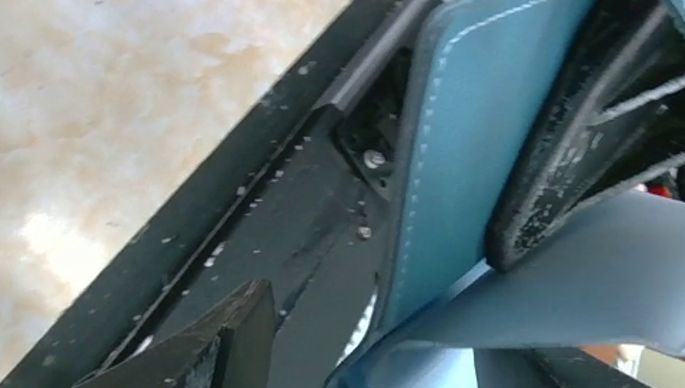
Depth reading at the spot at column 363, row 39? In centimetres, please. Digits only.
47.7
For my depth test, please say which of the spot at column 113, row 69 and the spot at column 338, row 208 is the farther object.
spot at column 338, row 208
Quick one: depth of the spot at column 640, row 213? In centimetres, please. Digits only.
14.5
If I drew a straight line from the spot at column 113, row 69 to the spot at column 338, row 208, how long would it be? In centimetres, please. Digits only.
16.8
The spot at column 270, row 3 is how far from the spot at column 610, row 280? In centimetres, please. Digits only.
32.8
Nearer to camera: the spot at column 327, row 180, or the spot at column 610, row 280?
spot at column 610, row 280
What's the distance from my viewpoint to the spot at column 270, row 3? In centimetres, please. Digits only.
40.1
